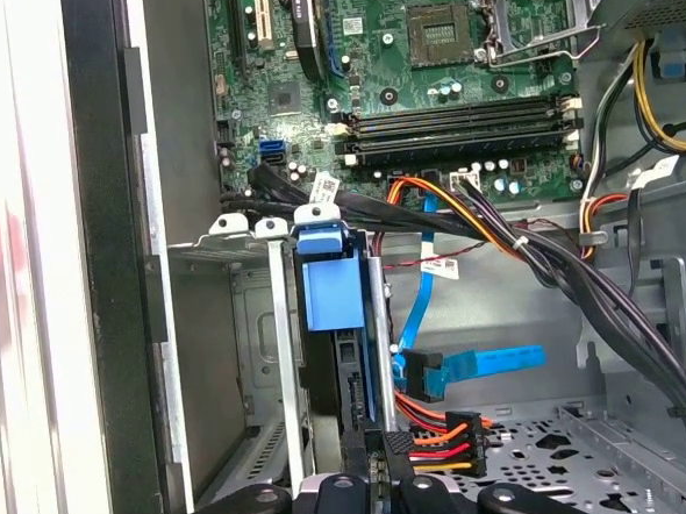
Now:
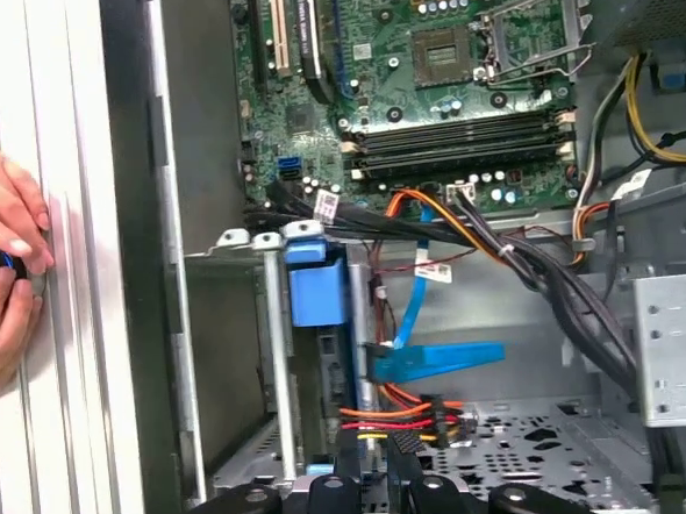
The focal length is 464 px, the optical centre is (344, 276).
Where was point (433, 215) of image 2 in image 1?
[437, 205]
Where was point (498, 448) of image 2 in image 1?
[512, 458]
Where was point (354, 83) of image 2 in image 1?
[345, 59]
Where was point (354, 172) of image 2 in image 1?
[347, 157]
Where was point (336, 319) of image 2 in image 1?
[358, 320]
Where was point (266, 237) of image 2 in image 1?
[270, 224]
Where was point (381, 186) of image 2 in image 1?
[377, 174]
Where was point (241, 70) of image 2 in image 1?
[215, 41]
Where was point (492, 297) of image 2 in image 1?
[491, 294]
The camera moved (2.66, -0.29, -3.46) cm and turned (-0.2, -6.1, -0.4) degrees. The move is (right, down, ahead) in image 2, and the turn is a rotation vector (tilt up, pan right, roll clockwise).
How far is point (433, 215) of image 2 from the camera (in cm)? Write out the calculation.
Match in image 1: (437, 205)
Lens distortion: small
With the camera's turn undone = (437, 205) rotated by (0.2, 6.1, 0.4) degrees = (490, 202)
Disparity in x = 490 - 433 = 57 px
Pixels from centre = 490 - 344 = 146 px
Depth = (focal length × move right - pixels from centre × move ahead) / disparity = (464 × 2.66 - 146 × (-3.46)) / 57 = (1234.24 - (-505.16)) / 57 = 1739.4 / 57 = 30.5 cm
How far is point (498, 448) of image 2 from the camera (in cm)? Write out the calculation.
Match in image 1: (512, 458)
Lens distortion: small
With the camera's turn undone = (512, 458) rotated by (0.2, 6.1, 0.4) degrees = (569, 466)
Disparity in x = 569 - 498 = 71 px
Pixels from centre = 569 - 344 = 225 px
Depth = (focal length × move right - pixels from centre × move ahead) / disparity = (464 × 2.66 - 225 × (-3.46)) / 71 = (1234.24 - (-778.5)) / 71 = 2012.74 / 71 = 28.3 cm
